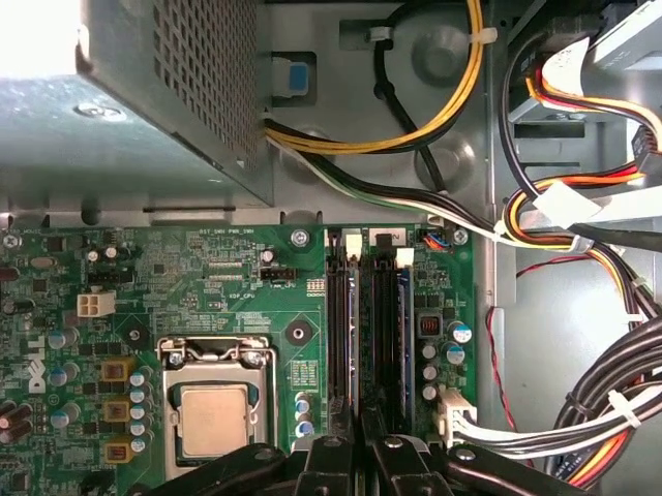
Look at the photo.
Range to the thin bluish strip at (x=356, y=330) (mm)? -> It's roughly 154 mm from the lens.
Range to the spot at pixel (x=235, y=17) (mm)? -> It's roughly 123 mm from the lens.
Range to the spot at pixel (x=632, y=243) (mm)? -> It's roughly 124 mm from the lens.
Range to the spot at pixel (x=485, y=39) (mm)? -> It's roughly 136 mm from the lens.
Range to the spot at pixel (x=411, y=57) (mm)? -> It's roughly 196 mm from the lens.
